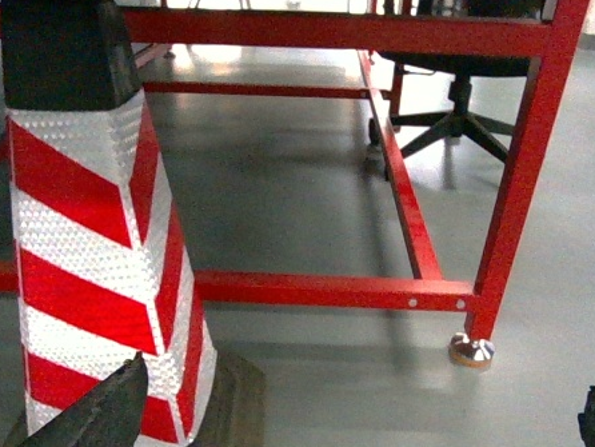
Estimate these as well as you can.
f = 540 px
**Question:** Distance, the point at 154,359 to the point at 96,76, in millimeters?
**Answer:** My estimate is 300 mm.

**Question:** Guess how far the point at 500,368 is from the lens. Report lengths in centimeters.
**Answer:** Roughly 93.1 cm from the viewpoint.

